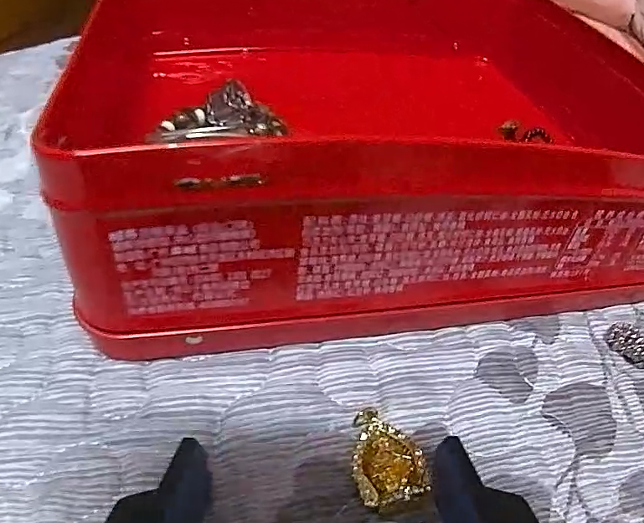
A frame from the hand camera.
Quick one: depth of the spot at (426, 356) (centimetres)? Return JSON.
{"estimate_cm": 15.1}
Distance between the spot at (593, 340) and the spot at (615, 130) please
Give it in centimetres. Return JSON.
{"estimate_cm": 13.7}
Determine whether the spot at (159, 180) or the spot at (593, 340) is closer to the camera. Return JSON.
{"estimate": "spot at (159, 180)"}
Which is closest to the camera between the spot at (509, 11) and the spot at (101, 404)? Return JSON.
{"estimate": "spot at (101, 404)"}
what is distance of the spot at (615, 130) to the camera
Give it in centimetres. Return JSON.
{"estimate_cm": 23.7}
